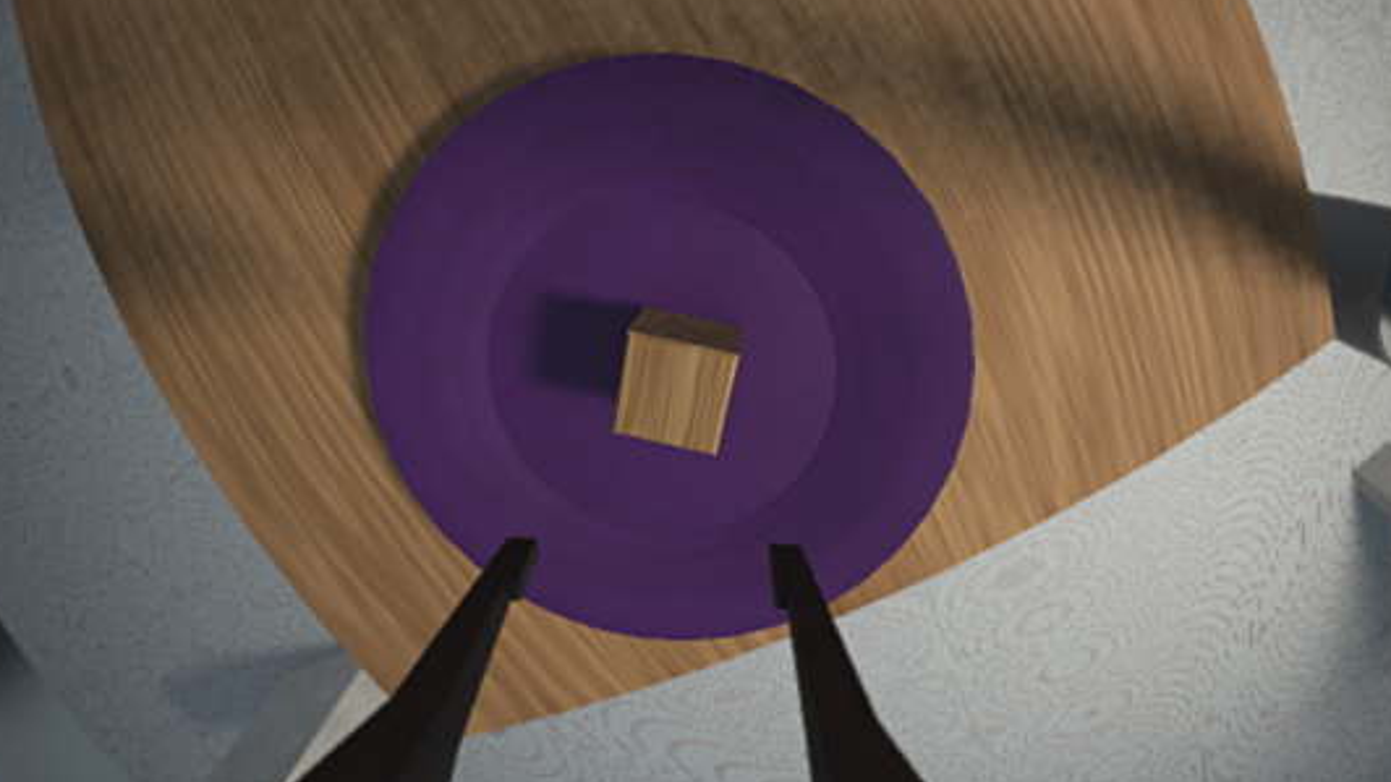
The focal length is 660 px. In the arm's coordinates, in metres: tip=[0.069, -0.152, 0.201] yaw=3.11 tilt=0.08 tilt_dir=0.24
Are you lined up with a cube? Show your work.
Cube: at (675, 380)
Where the gripper would land: (698, 377)
Offset right in the image ≈ -0.008 m
Offset up in the image ≈ -0.001 m
Image right, in the arm's axes = (cos(yaw), sin(yaw)) = (cos(3.11), sin(3.11)) = (-1.000, 0.032)
Image up, in the arm's axes = (-sin(yaw), cos(yaw)) = (-0.032, -1.000)
Move = offset right × image right + offset up × image up = -0.008 × (-1.000, 0.032) + (-0.001) × (-0.032, -1.000) = (0.008, 0.001) m
Goal = tip + move = (0.069, -0.152) + (0.008, 0.001) = (0.077, -0.151) m
Length of the move = √(0.008² + 0.001²) = 0.008 m
Lined up (within 0.02 m)? 0.008 < 0.02, so yes
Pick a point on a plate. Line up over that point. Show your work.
Plate: at (688, 234)
Where the gripper would land: (698, 377)
Offset right in the image ≈ -0.008 m
Offset up in the image ≈ 0.045 m
Image right, in the arm's axes = (cos(yaw), sin(yaw)) = (cos(3.11), sin(3.11)) = (-1.000, 0.032)
Image up, in the arm's axes = (-sin(yaw), cos(yaw)) = (-0.032, -1.000)
Move = offset right × image right + offset up × image up = -0.008 × (-1.000, 0.032) + 0.045 × (-0.032, -1.000) = (0.007, -0.045) m
Goal = tip + move = (0.069, -0.152) + (0.007, -0.045) = (0.076, -0.197) m
Length of the move = √(0.007² + (-0.045)²) = 0.046 m
Lined up already (within 0.02 m)? 0.046 ≥ 0.02, so no
